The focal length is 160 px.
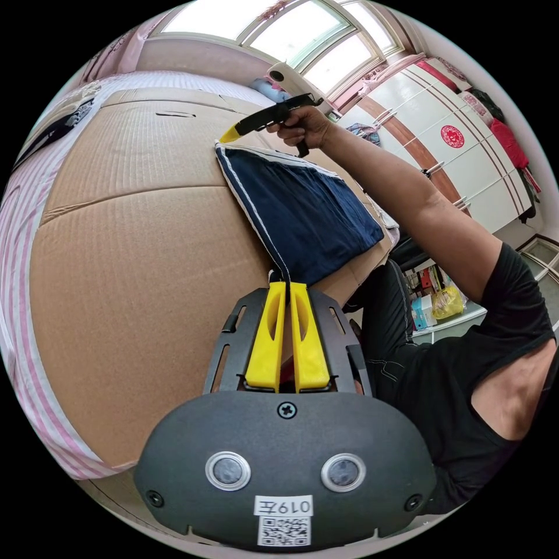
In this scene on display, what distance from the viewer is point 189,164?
235 mm

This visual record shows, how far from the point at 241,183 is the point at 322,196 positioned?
290mm

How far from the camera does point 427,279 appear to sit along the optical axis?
2160 millimetres

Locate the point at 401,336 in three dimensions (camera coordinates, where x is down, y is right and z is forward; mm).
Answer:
(220, 504, 565)

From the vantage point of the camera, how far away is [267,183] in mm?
319

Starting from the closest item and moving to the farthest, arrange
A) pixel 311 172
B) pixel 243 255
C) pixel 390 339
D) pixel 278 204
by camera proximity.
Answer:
pixel 243 255, pixel 278 204, pixel 311 172, pixel 390 339

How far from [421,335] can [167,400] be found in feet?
9.589

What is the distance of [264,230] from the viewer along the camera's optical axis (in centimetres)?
25.7

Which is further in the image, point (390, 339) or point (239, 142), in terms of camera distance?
point (390, 339)

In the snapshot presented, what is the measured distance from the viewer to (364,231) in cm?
56.6

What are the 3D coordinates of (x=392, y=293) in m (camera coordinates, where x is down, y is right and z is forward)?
(0.044, 0.505, 0.650)

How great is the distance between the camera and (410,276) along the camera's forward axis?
2.404 meters

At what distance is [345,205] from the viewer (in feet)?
1.805

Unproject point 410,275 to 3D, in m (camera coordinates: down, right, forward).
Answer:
(-0.160, 2.289, 2.390)

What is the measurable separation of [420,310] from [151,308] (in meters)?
2.911

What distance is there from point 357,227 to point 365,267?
0.141m

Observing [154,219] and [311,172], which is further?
[311,172]

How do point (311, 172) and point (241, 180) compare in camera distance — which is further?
point (311, 172)

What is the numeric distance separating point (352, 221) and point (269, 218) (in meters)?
0.370

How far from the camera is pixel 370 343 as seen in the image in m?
0.602

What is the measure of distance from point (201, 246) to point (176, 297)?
78mm

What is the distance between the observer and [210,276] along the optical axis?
19.6cm

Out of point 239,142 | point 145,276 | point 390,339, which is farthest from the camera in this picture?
point 390,339
